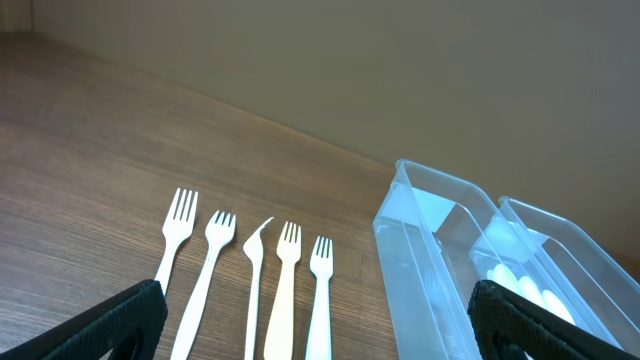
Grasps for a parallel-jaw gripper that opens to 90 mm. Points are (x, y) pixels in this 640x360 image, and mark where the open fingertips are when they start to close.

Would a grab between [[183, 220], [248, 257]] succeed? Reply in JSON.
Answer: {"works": true}

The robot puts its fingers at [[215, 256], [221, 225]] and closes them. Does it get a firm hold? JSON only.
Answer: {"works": false, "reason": "slips"}

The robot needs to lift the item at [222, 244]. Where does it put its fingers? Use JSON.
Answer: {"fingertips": [[194, 230], [240, 243]]}

